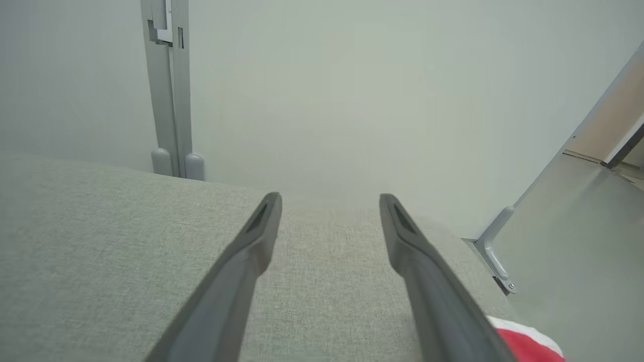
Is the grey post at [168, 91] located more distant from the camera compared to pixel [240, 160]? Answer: No
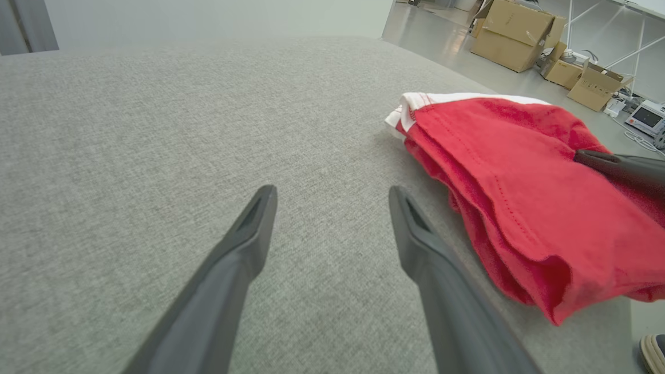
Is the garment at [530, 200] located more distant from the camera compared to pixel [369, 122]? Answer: No
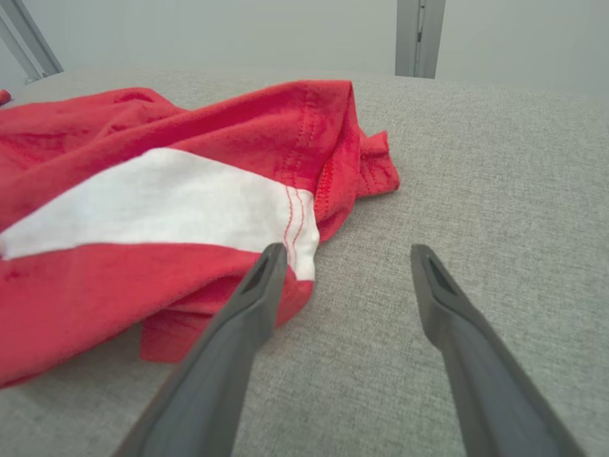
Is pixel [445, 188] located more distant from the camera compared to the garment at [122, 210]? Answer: Yes
